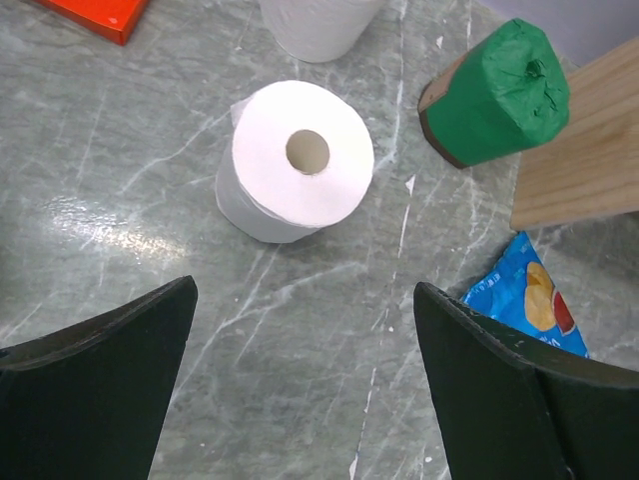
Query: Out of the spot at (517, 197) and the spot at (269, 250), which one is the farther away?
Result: The spot at (517, 197).
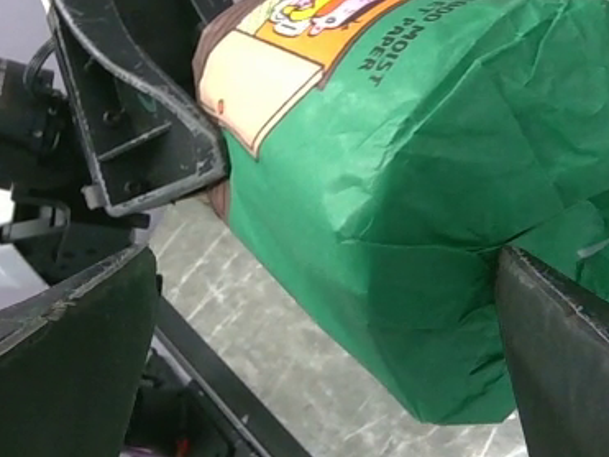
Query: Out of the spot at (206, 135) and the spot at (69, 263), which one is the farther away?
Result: The spot at (69, 263).
